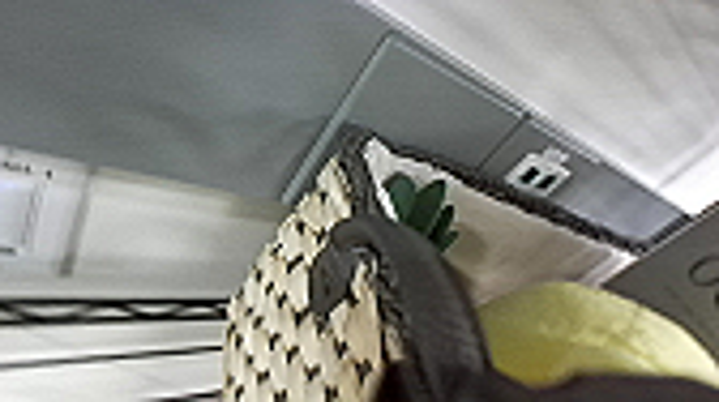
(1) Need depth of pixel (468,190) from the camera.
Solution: Depth: 274 mm.
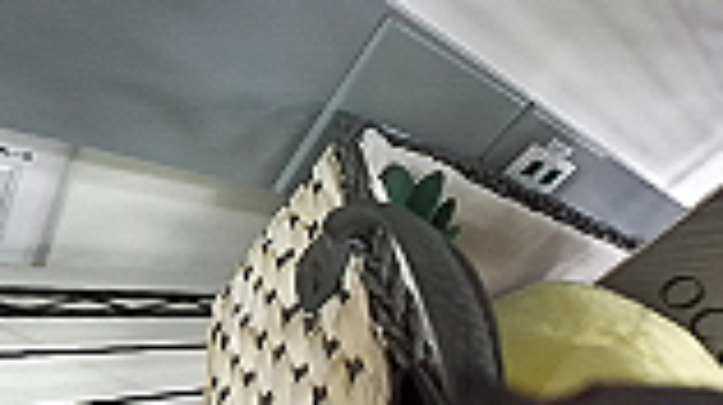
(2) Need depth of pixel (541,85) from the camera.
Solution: Depth: 344 mm.
